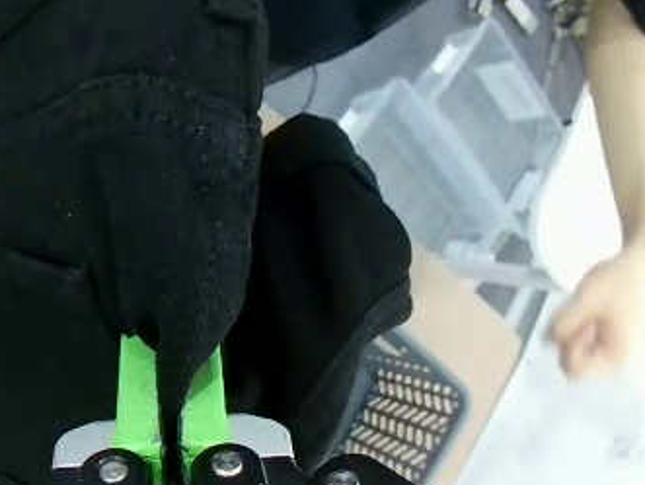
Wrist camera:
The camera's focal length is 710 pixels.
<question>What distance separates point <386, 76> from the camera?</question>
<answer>183 cm</answer>
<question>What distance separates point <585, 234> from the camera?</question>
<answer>93 cm</answer>
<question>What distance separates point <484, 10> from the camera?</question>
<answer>199 cm</answer>
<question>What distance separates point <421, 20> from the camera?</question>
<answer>189 cm</answer>
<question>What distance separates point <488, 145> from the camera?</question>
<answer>207 cm</answer>
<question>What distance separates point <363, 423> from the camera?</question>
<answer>68 cm</answer>
